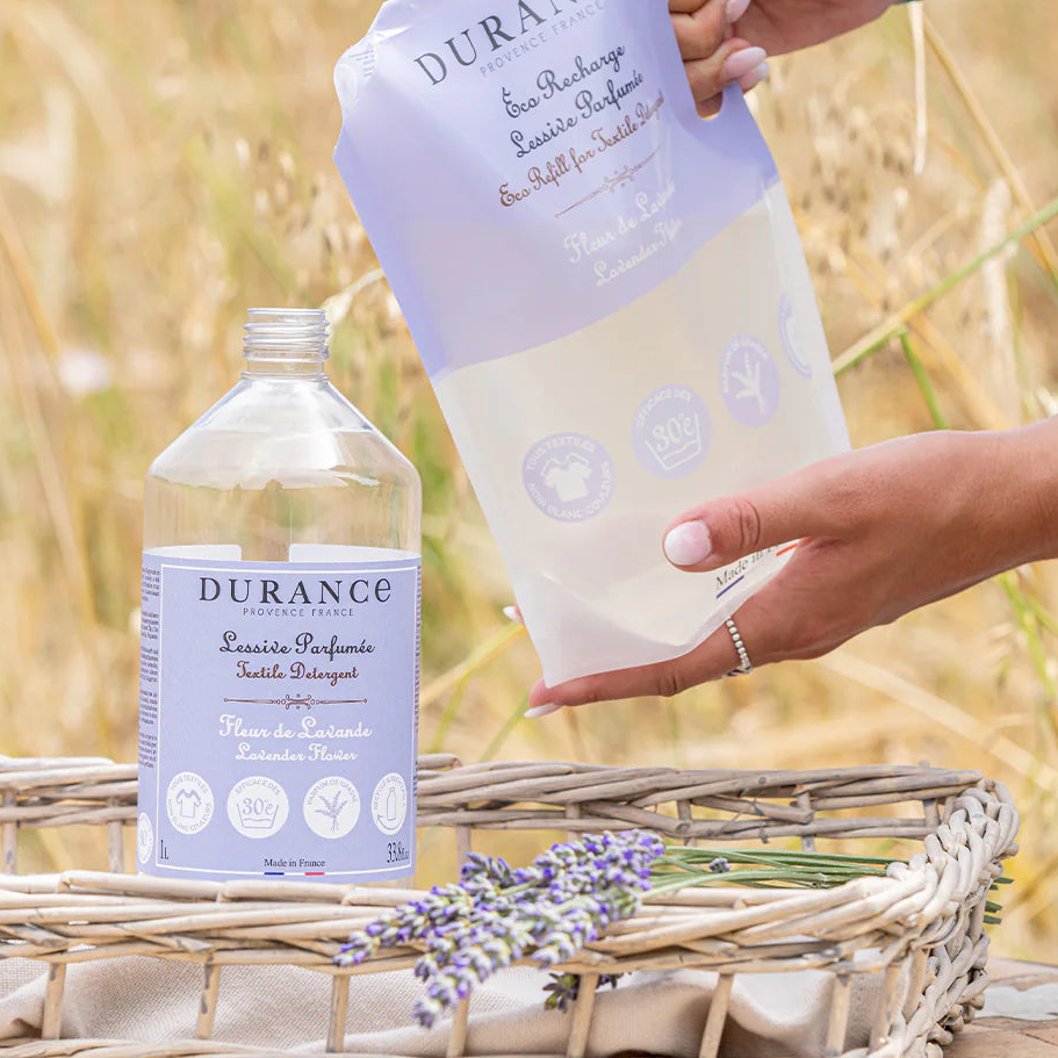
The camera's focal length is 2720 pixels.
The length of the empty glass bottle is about 19 centimeters.
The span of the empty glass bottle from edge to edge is 9 centimeters.
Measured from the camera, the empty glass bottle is 90 centimeters away.
